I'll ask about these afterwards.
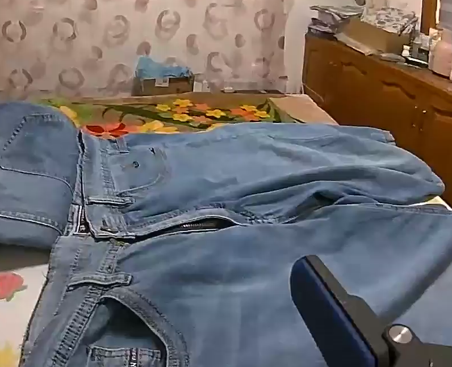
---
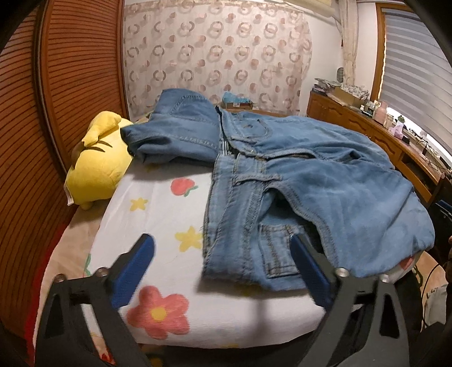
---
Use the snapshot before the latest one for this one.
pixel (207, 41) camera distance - 6.9 feet.
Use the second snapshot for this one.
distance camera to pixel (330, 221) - 0.5 feet.
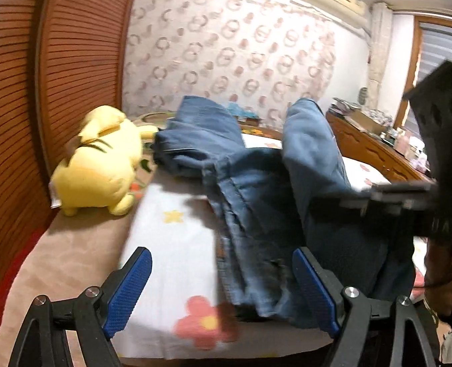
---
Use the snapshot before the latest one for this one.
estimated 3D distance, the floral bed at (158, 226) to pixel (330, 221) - 0.6 feet.
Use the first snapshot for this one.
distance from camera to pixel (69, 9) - 5.7 feet.
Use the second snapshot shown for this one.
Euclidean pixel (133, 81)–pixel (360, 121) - 8.1 feet.
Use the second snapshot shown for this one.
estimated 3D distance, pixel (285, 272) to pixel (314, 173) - 0.5 feet.
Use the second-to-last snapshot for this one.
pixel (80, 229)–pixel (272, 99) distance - 7.3 feet.
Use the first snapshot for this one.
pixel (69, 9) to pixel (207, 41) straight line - 2.9 feet.
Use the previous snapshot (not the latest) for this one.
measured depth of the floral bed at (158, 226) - 0.6 feet.
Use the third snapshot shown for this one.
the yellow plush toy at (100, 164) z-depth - 1.4 feet.
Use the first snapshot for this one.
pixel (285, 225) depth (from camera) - 1.2 feet.
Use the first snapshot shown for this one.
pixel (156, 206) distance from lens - 1.3 feet.
